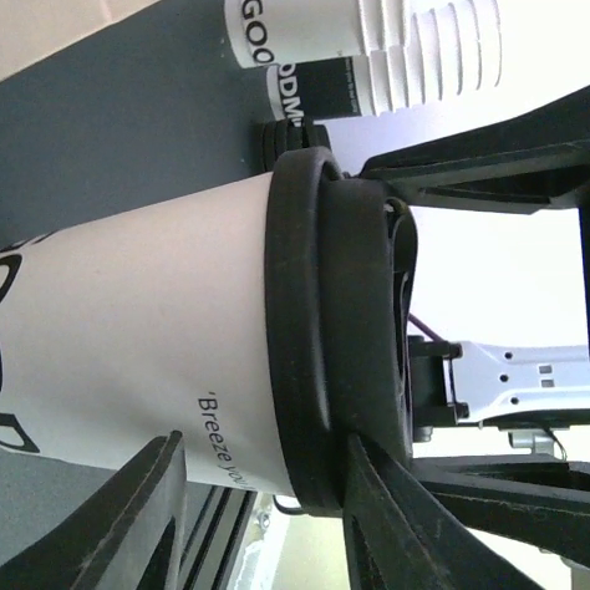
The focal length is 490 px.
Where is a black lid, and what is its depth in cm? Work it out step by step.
Position in the image: (340, 242)
Endpoints: (341, 176), (341, 503)
Span in pixels = 503 - 176 = 327 px
Actual span ≈ 6.6 cm
Depth = focal length * actual span / span in pixels = 490 * 6.6 / 327 = 9.9 cm
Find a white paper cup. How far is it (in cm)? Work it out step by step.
Position in the image: (274, 26)
Endpoints: (228, 29), (407, 29)
Span in pixels = 407 - 228 = 179 px
Actual span ≈ 14.7 cm
Depth = focal length * actual span / span in pixels = 490 * 14.7 / 179 = 40.2 cm
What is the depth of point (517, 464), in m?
0.107
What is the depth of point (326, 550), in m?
0.570
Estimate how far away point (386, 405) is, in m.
0.089
